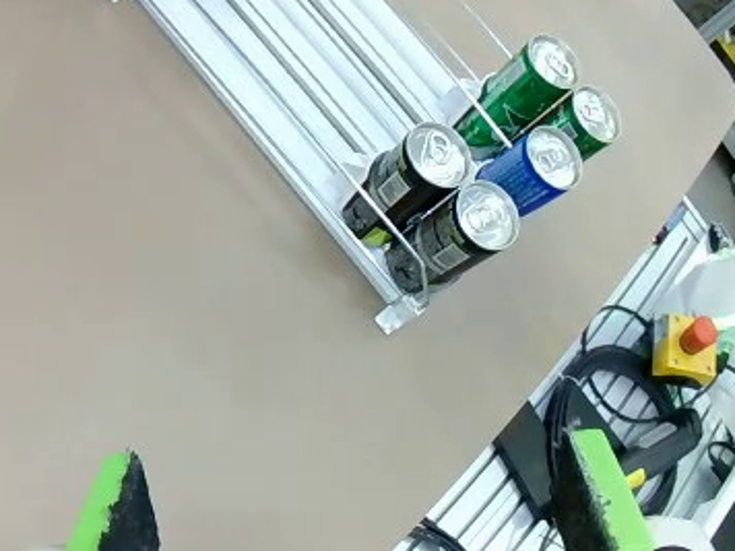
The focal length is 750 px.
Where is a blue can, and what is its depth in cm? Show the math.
Pixel: (537, 170)
Edge pixels: (515, 145), (554, 196)
Span in the image = sqrt((554 - 515)**2 + (196 - 145)**2) = 64 px
Physical span ~ 4.7 cm
Depth = focal length * physical span / span in the image = 750 * 4.7 / 64 = 55.1 cm
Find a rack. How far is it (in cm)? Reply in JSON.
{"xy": [327, 73], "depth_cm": 64.7}
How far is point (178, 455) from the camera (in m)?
0.50
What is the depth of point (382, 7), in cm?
70.2
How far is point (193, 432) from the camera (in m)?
0.51
